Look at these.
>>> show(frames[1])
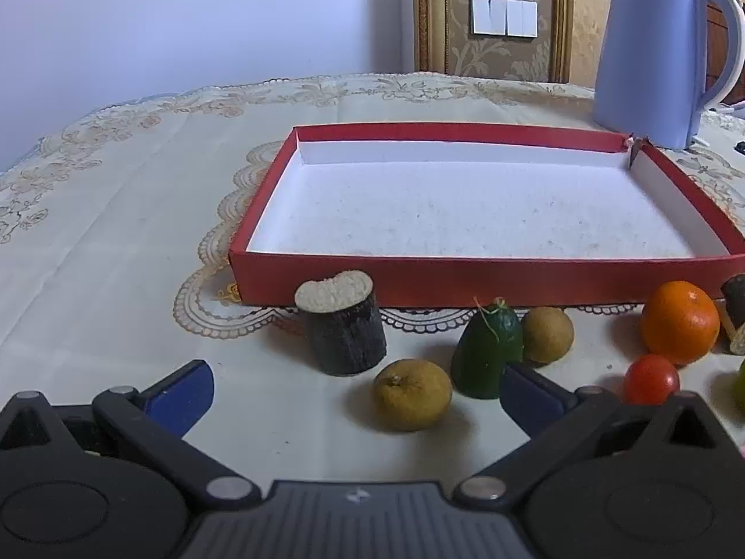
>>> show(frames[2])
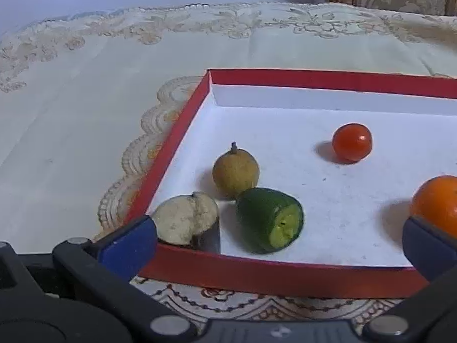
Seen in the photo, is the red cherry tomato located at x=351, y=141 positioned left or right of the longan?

right

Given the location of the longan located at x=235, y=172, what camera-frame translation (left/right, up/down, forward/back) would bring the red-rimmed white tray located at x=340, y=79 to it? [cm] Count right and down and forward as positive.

(-7.5, +6.4, -8.9)

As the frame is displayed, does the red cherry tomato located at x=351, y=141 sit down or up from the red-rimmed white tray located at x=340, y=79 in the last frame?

down

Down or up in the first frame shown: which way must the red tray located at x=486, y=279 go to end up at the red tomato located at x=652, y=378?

down

